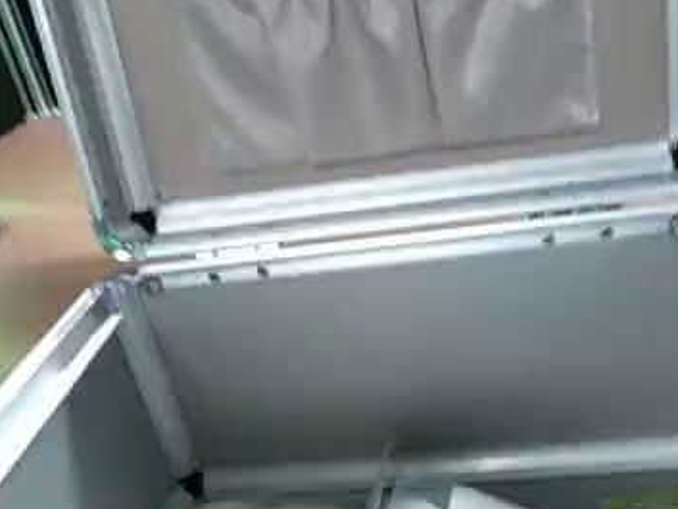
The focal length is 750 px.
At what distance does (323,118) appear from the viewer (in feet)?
1.03

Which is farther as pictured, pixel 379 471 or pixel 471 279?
pixel 379 471

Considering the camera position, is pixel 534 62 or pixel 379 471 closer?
pixel 534 62

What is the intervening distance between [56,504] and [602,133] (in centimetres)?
24.3

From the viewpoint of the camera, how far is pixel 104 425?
11.02 inches

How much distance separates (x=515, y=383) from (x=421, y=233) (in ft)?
0.25

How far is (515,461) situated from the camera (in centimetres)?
31.6

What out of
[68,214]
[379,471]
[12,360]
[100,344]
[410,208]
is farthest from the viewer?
[68,214]

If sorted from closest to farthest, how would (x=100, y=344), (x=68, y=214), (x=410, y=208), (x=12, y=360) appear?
(x=100, y=344) → (x=410, y=208) → (x=12, y=360) → (x=68, y=214)

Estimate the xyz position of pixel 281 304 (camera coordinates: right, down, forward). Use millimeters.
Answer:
(-23, 21, 303)

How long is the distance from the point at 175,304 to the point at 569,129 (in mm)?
174

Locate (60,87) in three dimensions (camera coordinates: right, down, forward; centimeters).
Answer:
(-10.9, -6.5, 30.1)

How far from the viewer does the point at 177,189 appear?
1.085ft

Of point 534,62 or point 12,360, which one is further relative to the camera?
point 12,360

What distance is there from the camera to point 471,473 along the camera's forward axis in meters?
0.32

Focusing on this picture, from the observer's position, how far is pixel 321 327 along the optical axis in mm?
305

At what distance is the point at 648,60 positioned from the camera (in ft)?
0.94

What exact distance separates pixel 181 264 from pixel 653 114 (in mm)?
196

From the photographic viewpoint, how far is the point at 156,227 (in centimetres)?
32.3

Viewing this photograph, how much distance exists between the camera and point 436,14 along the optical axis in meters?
0.29

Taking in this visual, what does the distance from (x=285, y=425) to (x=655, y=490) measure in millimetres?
159

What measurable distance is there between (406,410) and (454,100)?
0.428 ft

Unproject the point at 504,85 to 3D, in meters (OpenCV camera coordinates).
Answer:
(0.065, -0.066, 0.298)
